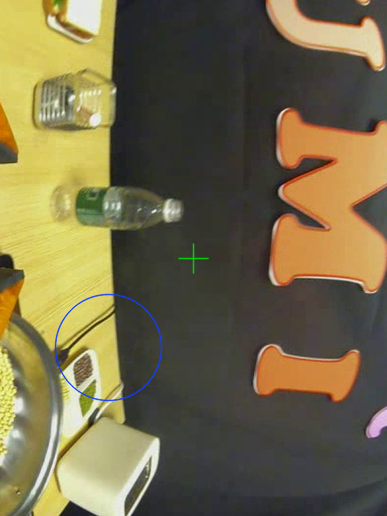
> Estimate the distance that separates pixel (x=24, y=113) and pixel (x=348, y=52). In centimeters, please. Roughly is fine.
72
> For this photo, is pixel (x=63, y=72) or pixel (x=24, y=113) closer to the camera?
pixel (x=24, y=113)
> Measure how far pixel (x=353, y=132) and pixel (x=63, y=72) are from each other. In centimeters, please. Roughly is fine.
64
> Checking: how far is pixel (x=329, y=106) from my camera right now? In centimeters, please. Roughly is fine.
54
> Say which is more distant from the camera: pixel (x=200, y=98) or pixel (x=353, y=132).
pixel (x=200, y=98)
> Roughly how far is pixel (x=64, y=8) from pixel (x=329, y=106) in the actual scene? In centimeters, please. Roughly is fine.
60
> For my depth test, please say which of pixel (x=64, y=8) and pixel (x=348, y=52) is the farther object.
pixel (x=348, y=52)
